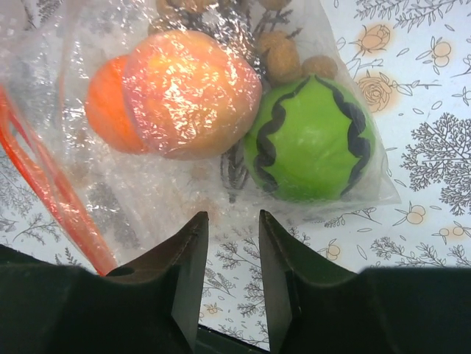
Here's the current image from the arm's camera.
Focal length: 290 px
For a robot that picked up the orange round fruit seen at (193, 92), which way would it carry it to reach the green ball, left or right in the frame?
right
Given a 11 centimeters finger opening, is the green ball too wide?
no
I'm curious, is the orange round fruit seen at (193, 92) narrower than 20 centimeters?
yes
